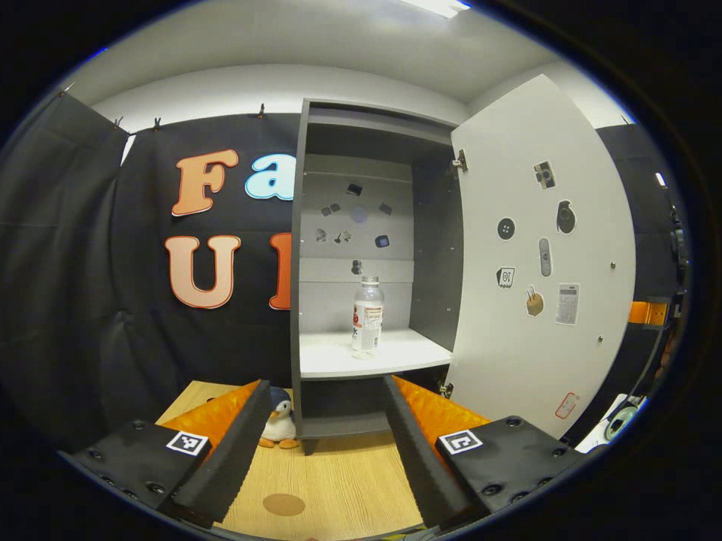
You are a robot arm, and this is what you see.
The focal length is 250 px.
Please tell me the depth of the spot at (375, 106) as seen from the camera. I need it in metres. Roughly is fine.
around 0.41 metres
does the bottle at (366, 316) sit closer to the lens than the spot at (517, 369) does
no
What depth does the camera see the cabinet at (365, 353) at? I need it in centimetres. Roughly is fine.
around 49 centimetres
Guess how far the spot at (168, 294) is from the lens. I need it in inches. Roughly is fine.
around 29 inches
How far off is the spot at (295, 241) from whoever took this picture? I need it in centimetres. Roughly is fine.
around 38 centimetres
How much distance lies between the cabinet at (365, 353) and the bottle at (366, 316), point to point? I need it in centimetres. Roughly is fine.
around 9 centimetres
